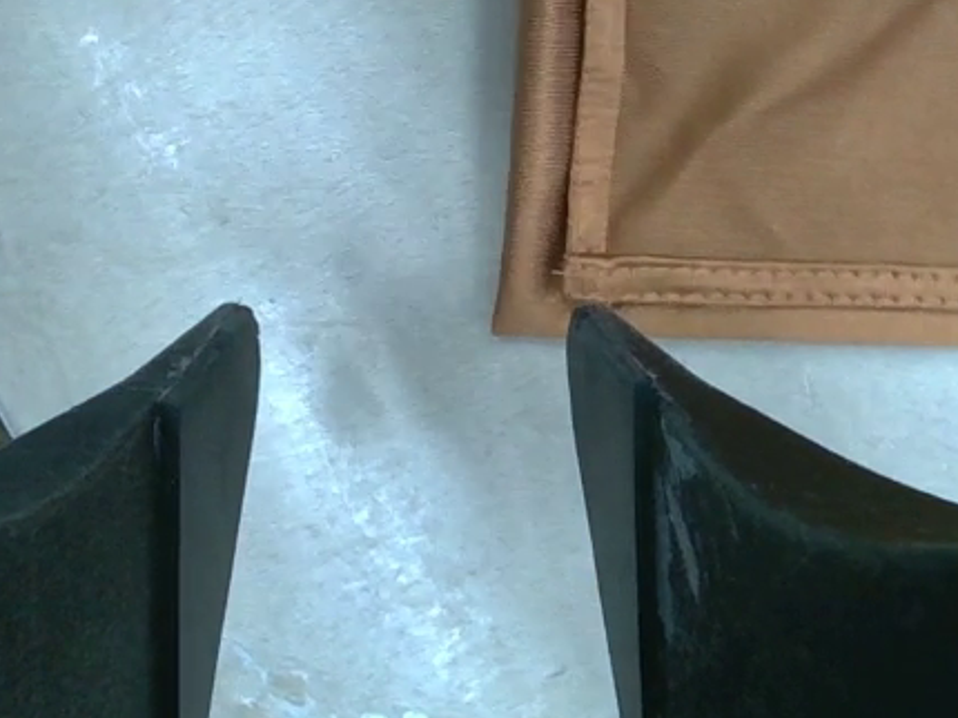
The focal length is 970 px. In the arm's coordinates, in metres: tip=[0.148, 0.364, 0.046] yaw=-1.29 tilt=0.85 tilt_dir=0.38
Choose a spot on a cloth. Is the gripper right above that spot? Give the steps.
Cloth: at (932, 94)
Spot straight below the gripper: (436, 290)
Error right in the picture: about 0.090 m
Error up in the picture: about 0.038 m
Picture right, in the arm's axes = (cos(yaw), sin(yaw)) = (cos(-1.29), sin(-1.29)) = (0.277, -0.961)
Picture up, in the arm's axes = (-sin(yaw), cos(yaw)) = (0.961, 0.277)
Move = error right * picture right + error up * picture up = 0.090 * (0.277, -0.961) + 0.038 * (0.961, 0.277) = (0.061, -0.076) m
Target = tip + move = (0.148, 0.364) + (0.061, -0.076) = (0.209, 0.288) m
Distance to move = sqrt(0.061^2 + (-0.076)^2) = 0.097 m
Lined up (within 0.02 m)? 0.097 >= 0.02, so no
